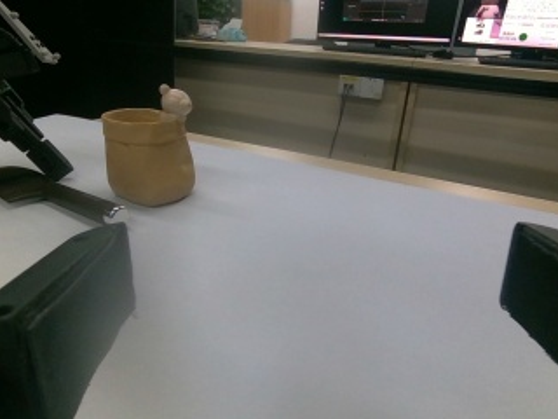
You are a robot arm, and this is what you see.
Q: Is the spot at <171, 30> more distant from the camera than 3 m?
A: No.
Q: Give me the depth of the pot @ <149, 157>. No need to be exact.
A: It's roughly 0.3 m from the lens.
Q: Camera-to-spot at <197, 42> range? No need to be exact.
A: The spot at <197, 42> sits about 1.6 m away.
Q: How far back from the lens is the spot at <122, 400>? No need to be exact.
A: About 0.2 m.
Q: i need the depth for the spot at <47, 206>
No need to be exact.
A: It's roughly 0.3 m from the lens.
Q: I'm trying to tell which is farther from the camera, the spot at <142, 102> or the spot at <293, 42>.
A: The spot at <293, 42>, it's more distant.
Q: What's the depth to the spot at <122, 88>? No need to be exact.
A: Estimated at 1.3 m.
